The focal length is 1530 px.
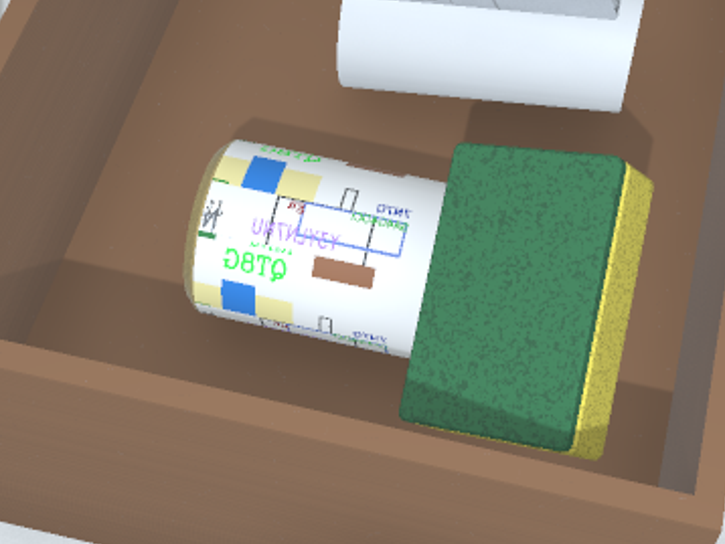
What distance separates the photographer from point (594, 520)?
0.433m

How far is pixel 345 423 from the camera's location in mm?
437

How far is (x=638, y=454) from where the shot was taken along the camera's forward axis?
22.10 inches

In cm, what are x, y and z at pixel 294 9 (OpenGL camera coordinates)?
(-3.0, 11.7, -68.2)

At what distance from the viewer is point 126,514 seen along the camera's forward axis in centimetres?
51.6

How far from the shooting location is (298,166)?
554 mm

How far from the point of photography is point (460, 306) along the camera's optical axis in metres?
0.502

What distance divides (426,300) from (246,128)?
168mm

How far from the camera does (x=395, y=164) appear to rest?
2.082 ft

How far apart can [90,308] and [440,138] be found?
0.527ft

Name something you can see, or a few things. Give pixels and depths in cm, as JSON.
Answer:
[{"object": "sponge", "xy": [527, 298], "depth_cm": 49.0}, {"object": "can", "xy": [312, 245], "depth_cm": 53.9}]

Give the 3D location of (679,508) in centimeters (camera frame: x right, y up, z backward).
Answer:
(8.8, -6.6, -42.2)

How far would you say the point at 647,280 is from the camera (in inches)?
23.76

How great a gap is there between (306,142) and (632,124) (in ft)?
0.455
